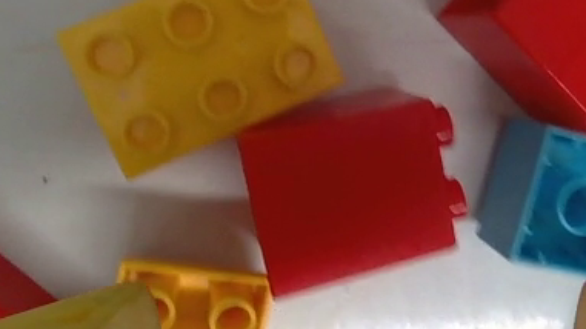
From which side should air be blown at the blue brick at (x=565, y=200) to move it toward the photo's middle, left or right?
Answer: right
If the yellow brick at (x=213, y=312) is nudged a bit to the left in the camera view, does the horizontal gap between it and the blue brick at (x=565, y=200) shrink?
Answer: no
